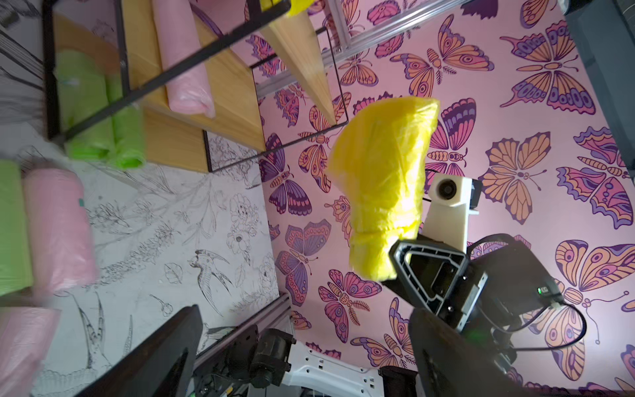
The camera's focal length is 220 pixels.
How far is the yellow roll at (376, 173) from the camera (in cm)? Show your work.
Actual size ≈ 13.7 cm
Opposite edges: (360, 275), (389, 99)
Apparent size = sqrt((389 - 360)^2 + (275 - 99)^2) = 178 px
Distance = focal length * actual size / apparent size = 220 * 13.7 / 178 = 16.9 cm
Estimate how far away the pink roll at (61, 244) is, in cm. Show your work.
Actual size ≈ 13.9 cm
Opposite edges: (54, 169), (66, 289)
Apparent size = sqrt((66 - 54)^2 + (289 - 169)^2) = 121 px
Distance = focal length * actual size / apparent size = 220 * 13.9 / 121 = 25.3 cm
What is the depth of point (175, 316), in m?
0.085
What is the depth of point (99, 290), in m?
0.322
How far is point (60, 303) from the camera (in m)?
0.283
